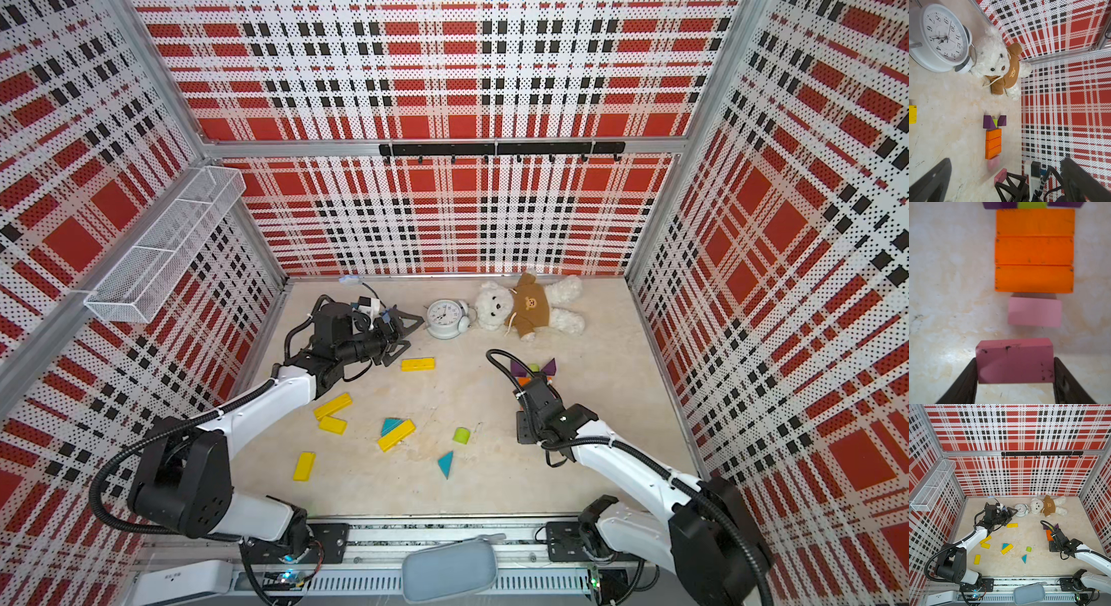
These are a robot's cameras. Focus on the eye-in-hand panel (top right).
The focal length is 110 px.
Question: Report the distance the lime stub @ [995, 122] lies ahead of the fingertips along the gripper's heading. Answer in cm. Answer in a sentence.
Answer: Along the gripper's pointing direction, the lime stub @ [995, 122] lies ahead of the fingertips by 28.3 cm.

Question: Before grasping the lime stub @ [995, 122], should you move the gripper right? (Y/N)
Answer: N.

